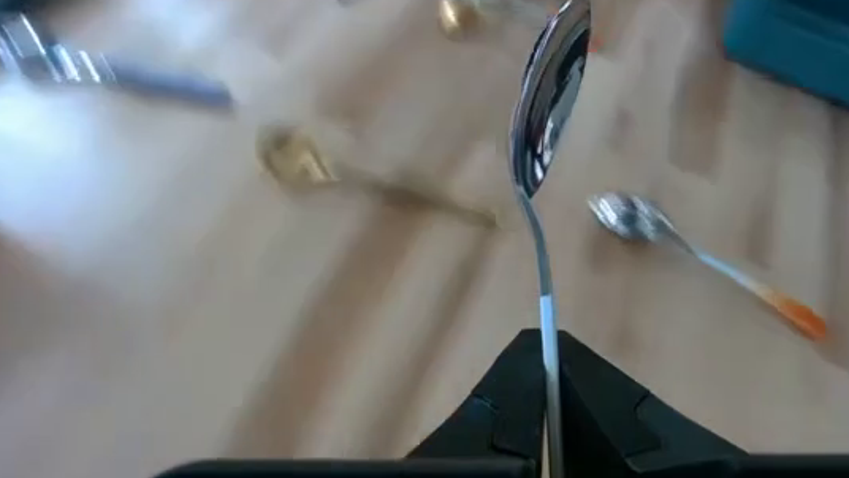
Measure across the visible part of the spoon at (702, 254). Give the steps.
Actual span ≈ 17.7 cm
Edges: (593, 196), (823, 319)
Span in pixels = √((823 − 593)² + (319 − 196)²) = 261 px
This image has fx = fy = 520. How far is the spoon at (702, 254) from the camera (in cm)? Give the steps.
Depth = focal length × actual span / span in pixels = 520 × 17.7 / 261 = 35.3 cm
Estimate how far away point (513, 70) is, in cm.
43.8
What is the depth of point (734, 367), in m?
0.319
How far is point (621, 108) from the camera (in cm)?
43.0
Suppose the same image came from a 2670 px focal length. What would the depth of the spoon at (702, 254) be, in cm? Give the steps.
Depth = focal length × actual span / span in pixels = 2670 × 17.7 / 261 = 181.1 cm
